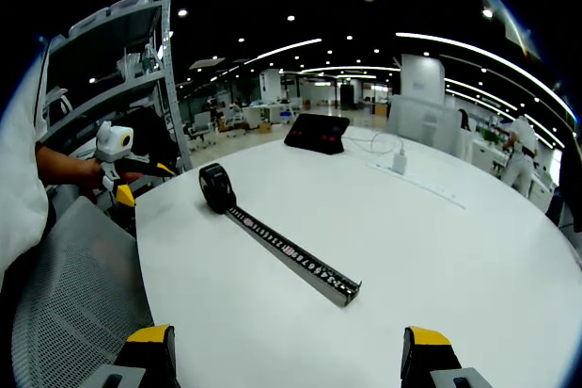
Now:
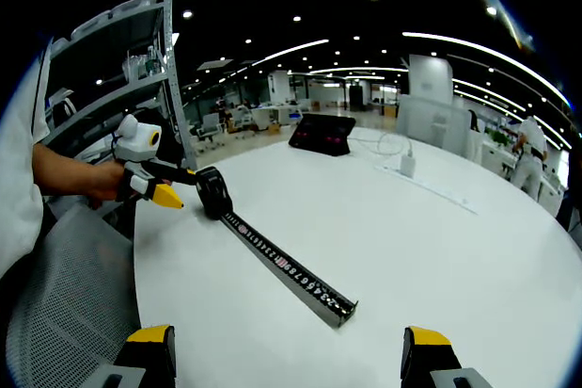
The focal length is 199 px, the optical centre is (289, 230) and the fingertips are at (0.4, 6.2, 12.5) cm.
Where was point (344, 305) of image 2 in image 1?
[349, 286]
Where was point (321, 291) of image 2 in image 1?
[327, 275]
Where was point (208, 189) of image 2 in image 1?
[213, 185]
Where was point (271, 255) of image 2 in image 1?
[278, 245]
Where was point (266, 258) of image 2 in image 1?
[273, 247]
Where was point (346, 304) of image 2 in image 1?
[351, 285]
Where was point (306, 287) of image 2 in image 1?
[313, 272]
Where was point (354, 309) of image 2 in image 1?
[359, 289]
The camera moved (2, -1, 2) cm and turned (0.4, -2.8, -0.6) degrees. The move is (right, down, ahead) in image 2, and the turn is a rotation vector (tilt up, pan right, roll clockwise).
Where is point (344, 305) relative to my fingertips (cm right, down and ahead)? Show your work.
Match in image 1: (349, 286)
Lens distortion: too large to triangulate
Depth ~ 17.4 cm
Right of the camera ~ 5.2 cm
Down from the camera ~ 7.1 cm
Offset = (right, down, depth) - fingertips = (5.2, 7.1, 17.4) - (0.4, 6.2, 12.5) = (4.8, 0.9, 4.9) cm
Would the fingertips close on that exact spot? no
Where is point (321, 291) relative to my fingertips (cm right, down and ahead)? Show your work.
Match in image 1: (327, 275)
Lens distortion: small
Corrected for the turn = (327, 275) rotated by (-0.4, 2.8, 0.6) degrees = (337, 277)
Shift in x = 337 - 321 = 16 px
Pixels from centre = 337 - 289 = 48 px
Depth = (focal length * move right - pixels from centre * move ahead) / shift = (199 * 2 - 48 * 2) / 16 = (398 - 96) / 16 = 302 / 16 = 18.9 cm
Right of the camera ~ 3.1 cm
Down from the camera ~ 6.1 cm
Offset = (right, down, depth) - fingertips = (3.1, 6.1, 18.9) - (0.4, 6.2, 12.5) = (2.7, -0.1, 6.4) cm
Would the fingertips close on that exact spot? no
